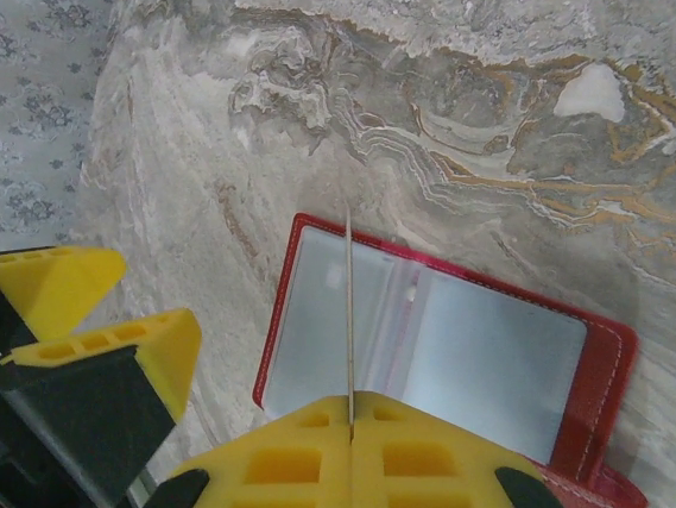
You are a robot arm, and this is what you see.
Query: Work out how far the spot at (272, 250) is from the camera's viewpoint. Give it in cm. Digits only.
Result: 25.7
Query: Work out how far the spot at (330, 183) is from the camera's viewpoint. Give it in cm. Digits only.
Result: 22.8
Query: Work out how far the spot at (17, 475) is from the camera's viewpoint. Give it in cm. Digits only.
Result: 14.5
